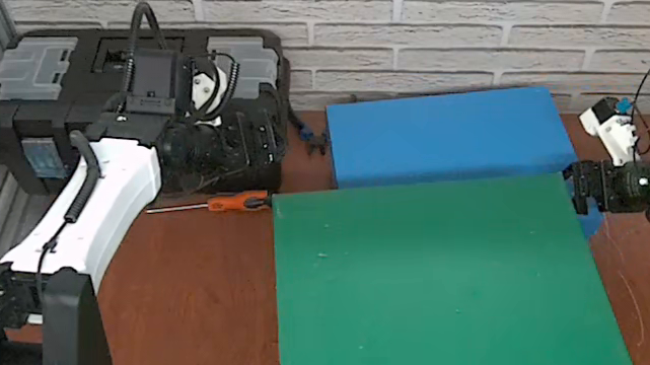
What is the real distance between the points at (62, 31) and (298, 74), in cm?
36.9
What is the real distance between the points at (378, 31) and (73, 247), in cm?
71.4
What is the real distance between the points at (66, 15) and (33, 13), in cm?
4.8
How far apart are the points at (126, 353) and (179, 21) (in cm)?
50.4
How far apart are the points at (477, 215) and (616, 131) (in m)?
0.255
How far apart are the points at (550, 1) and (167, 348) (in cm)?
74.4
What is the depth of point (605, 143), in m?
0.926
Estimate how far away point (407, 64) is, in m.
1.196
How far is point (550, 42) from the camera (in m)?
1.171
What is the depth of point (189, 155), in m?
0.742
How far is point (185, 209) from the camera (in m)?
1.089
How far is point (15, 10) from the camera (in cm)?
111.2
